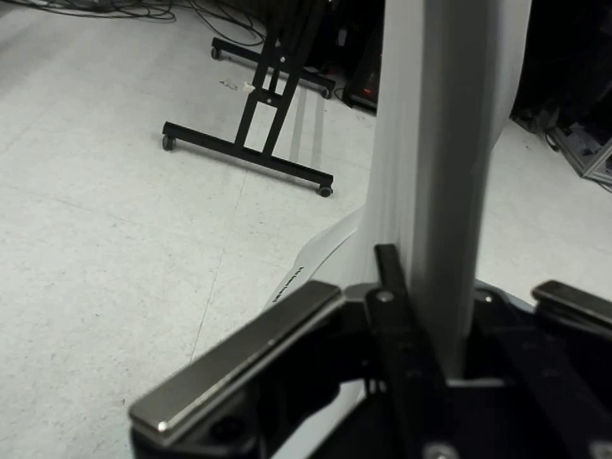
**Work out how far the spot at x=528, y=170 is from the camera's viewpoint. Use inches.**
88 in

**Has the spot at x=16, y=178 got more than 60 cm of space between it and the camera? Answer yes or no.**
Yes

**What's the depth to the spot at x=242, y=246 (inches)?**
50 in

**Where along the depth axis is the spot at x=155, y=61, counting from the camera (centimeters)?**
179 cm

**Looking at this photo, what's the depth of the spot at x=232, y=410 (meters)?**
0.09 m

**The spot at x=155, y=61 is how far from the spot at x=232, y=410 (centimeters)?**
190 cm

